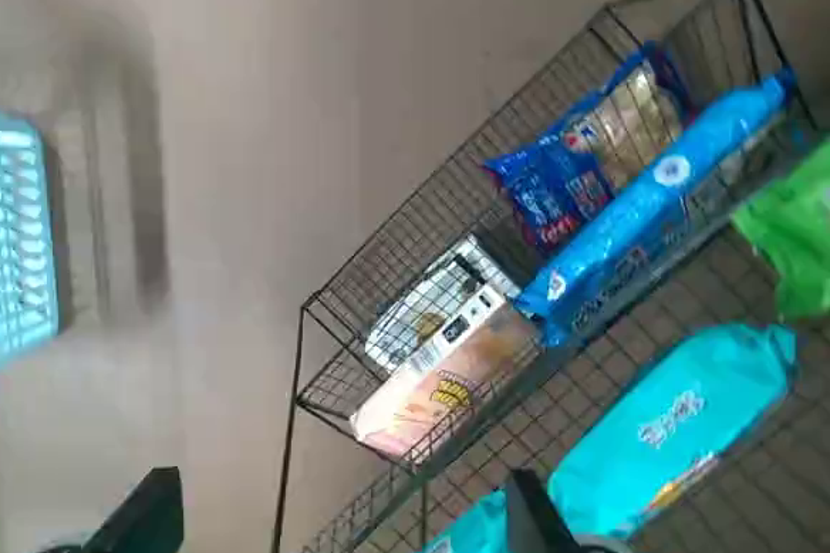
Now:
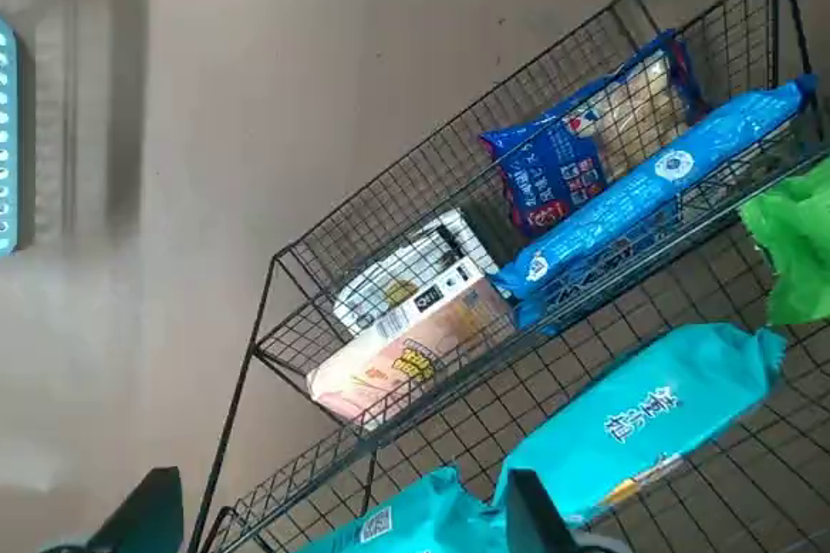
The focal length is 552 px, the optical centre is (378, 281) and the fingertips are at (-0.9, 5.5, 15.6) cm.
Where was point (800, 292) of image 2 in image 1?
[804, 286]
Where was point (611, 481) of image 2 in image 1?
[653, 486]
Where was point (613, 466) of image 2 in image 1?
[652, 472]
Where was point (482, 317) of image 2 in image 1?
[510, 341]
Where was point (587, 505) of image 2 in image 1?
[634, 512]
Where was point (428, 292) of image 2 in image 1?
[454, 323]
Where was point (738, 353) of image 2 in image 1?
[752, 351]
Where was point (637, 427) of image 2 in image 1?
[669, 432]
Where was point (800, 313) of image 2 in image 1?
[809, 304]
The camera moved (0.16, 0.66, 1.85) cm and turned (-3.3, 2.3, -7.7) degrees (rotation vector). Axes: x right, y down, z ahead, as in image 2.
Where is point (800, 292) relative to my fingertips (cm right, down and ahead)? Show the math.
Same point in image 1: (804, 286)
Lens distortion: small
With the camera's turn undone = (804, 286) rotated by (3.3, -2.3, 7.7) degrees = (767, 308)
Shift in x = 767 - 800 = -33 px
Pixels from centre = 767 - 378 = 389 px
Depth = (focal length * move right - pixels from centre * move ahead) / shift = (552 * 0.16 - 389 * 1.85) / (-33) = (88.32 - 719.65) / (-33) = -631.33 / (-33) = 19.1 cm
Right of the camera: about 14.8 cm
Down from the camera: about 0.4 cm
From the fingertips = (right, down, depth) - fingertips = (14.8, 0.4, 19.1) - (-0.9, 5.5, 15.6) = (15.7, -5.1, 3.5) cm
Between the fingers? no
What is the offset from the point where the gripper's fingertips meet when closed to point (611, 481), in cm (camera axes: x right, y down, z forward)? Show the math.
Same point in image 1: (653, 486)
Lens distortion: small
With the camera's turn undone = (653, 486) rotated by (3.3, -2.3, 7.7) degrees = (594, 479)
Shift in x = 594 - 611 = -17 px
Pixels from centre = 594 - 378 = 216 px
Depth = (focal length * move right - pixels from centre * move ahead) / shift = (552 * 0.16 - 216 * 1.85) / (-17) = (88.32 - 399.6) / (-17) = -311.28 / (-17) = 18.3 cm
Right of the camera = (x - centre x) * depth / focal length = (611 - 378) * 18.3 / 552 = 7.7 cm
Down from the camera = (y - centre y) * depth / focal length = (481 - 281) * 18.3 / 552 = 6.6 cm
From the fingertips = (right, down, depth) - fingertips = (7.7, 6.6, 18.3) - (-0.9, 5.5, 15.6) = (8.6, 1.1, 2.7) cm
Between the fingers? no
